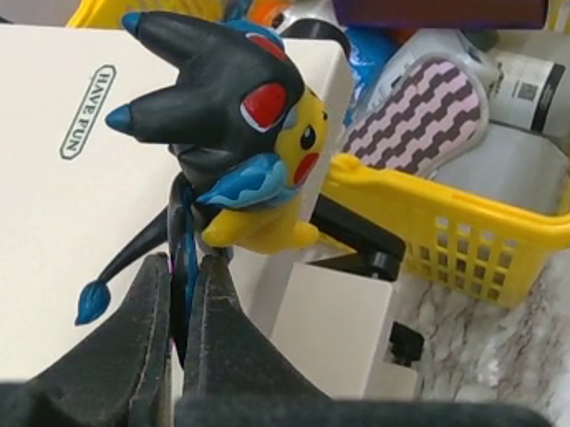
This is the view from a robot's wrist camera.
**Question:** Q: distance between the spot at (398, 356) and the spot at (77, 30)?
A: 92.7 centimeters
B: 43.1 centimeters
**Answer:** B

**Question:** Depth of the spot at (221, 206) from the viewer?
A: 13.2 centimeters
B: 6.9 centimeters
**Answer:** A

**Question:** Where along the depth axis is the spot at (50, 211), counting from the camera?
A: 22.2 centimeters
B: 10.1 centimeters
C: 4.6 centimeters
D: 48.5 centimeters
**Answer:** A

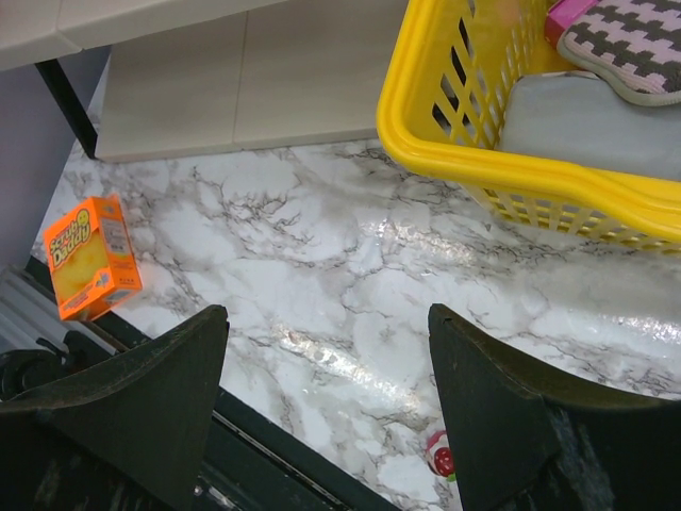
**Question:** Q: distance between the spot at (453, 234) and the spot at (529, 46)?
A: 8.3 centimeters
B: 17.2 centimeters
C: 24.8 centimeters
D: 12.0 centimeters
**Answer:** B

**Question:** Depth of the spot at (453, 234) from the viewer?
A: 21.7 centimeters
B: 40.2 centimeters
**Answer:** B

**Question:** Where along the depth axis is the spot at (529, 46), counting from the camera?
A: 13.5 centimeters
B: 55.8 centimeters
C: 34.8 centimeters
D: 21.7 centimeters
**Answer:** C

